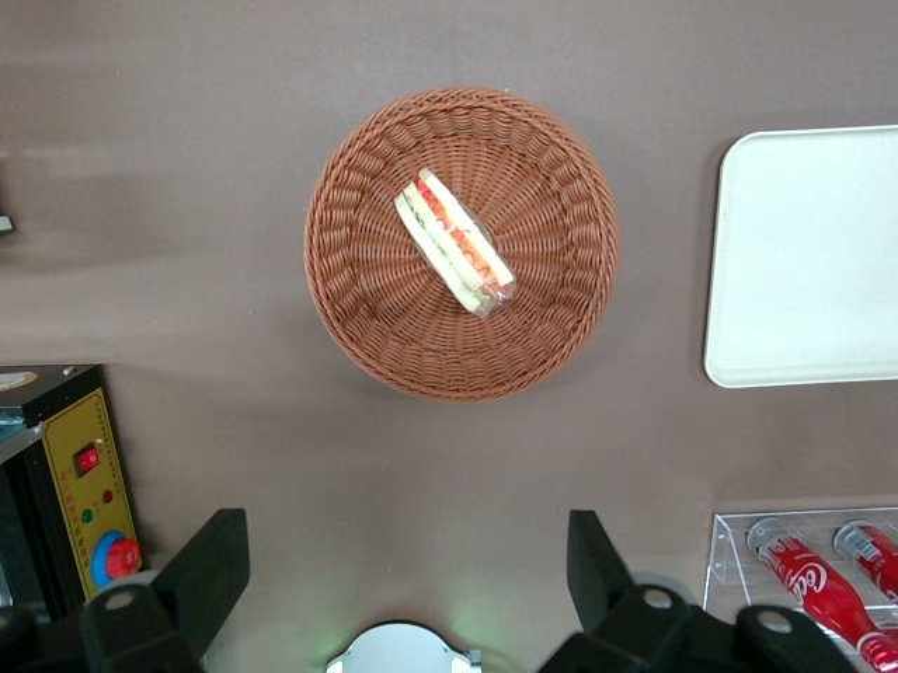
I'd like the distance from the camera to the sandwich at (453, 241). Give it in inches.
18
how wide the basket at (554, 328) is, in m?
0.29
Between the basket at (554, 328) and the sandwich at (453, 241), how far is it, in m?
0.15
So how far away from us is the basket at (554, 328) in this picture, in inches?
22
